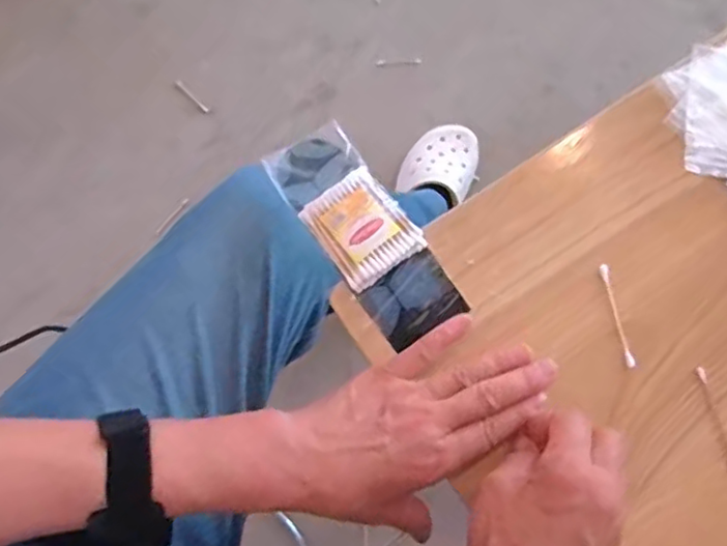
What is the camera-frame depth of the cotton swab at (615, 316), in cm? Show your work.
Edges: (602, 264), (632, 369)
Actual span across the view ≈ 7.5 cm
Span in pixels = sqrt((632 - 602)^2 + (369 - 264)^2) = 109 px
Focal length ≈ 660 px
Distance = focal length * actual span / span in pixels = 660 * 7.5 / 109 = 45.4 cm
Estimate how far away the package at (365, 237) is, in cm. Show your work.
Edges: (301, 139), (434, 328)
Actual span across the view ≈ 16.3 cm
Span in pixels = sqrt((434 - 301)^2 + (328 - 139)^2) = 231 px
Distance = focal length * actual span / span in pixels = 660 * 16.3 / 231 = 46.6 cm
